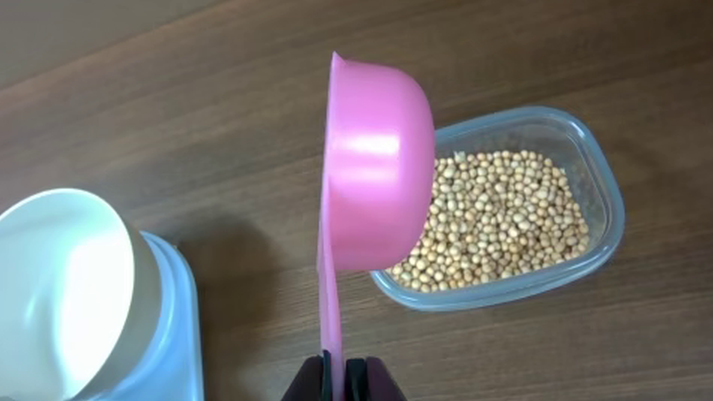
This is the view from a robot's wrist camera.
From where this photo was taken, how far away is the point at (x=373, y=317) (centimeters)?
37cm

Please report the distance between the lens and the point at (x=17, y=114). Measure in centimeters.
57cm

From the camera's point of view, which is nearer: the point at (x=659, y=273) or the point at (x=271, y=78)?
the point at (x=659, y=273)

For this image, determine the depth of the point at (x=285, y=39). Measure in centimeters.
50cm

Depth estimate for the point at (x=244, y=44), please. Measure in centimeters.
52cm

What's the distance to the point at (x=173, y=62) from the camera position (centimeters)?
53cm

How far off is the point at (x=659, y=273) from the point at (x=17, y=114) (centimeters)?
68cm

